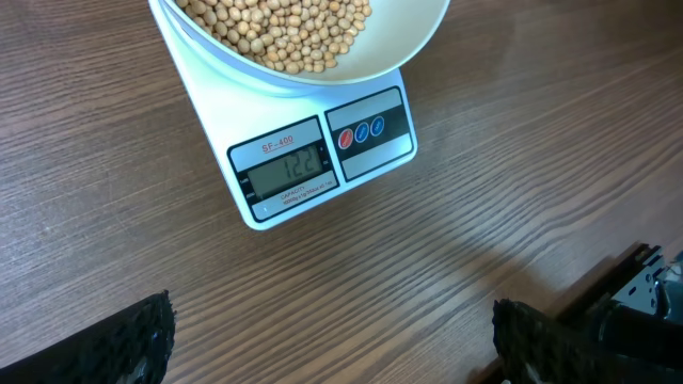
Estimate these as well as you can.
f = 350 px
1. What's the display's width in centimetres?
2.1
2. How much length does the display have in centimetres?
5.0
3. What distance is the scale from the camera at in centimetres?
24.3
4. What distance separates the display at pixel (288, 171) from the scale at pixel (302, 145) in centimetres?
2.0
